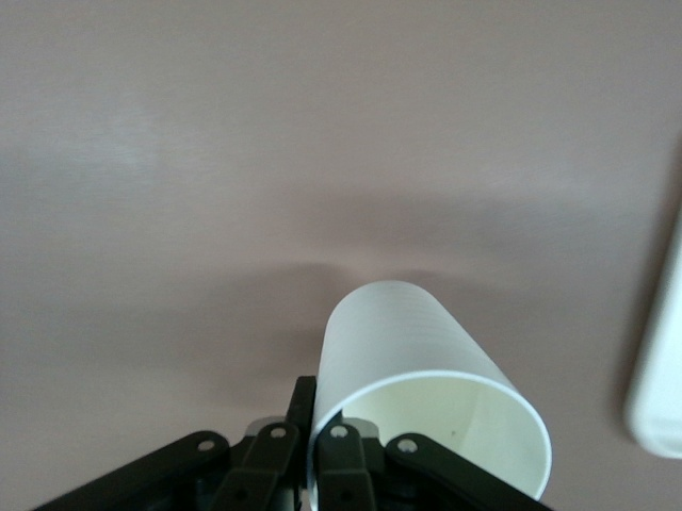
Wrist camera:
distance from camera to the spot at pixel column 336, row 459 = 4.2 inches
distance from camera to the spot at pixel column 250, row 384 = 9.6 inches
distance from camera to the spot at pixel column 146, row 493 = 3.7 inches
